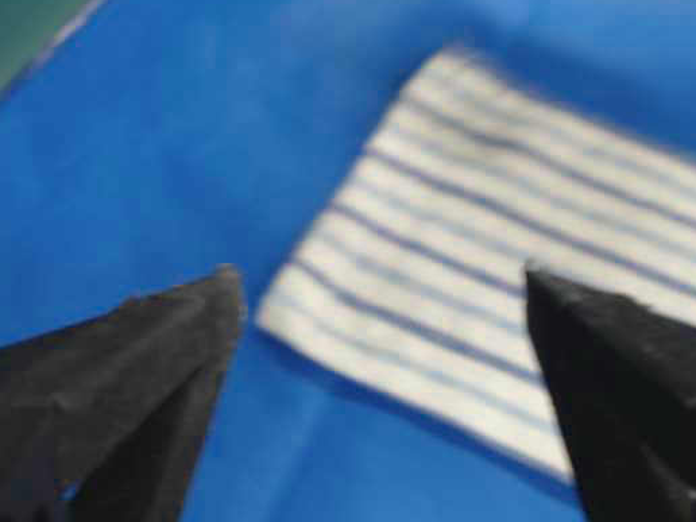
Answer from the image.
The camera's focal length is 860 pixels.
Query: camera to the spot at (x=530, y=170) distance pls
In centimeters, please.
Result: 31.6cm
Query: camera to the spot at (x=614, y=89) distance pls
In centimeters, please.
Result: 33.9cm
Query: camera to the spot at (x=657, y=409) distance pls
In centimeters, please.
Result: 9.2cm
